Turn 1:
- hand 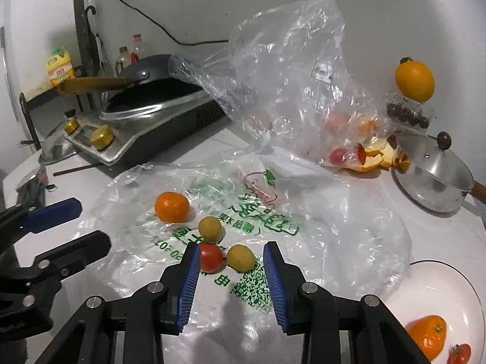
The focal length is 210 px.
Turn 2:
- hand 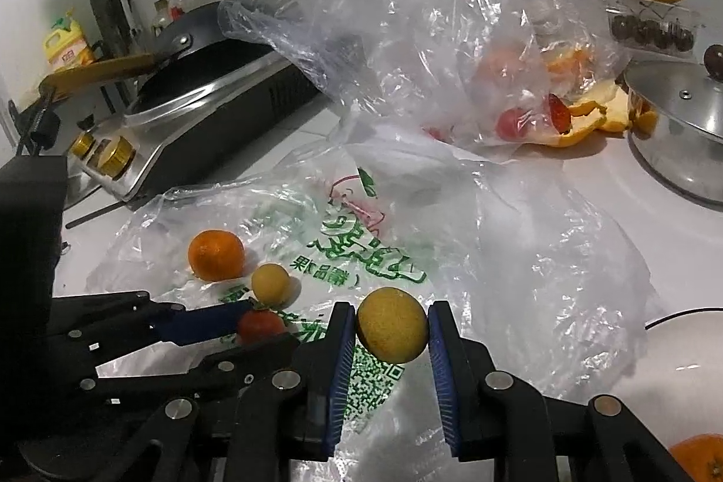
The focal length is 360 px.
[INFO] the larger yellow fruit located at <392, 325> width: 26 mm
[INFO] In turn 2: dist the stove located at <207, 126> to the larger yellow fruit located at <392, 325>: 298 mm
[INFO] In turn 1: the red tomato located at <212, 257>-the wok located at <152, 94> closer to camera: the red tomato
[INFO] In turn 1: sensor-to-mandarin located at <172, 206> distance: 229 mm
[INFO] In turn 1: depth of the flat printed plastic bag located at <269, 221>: 242 mm
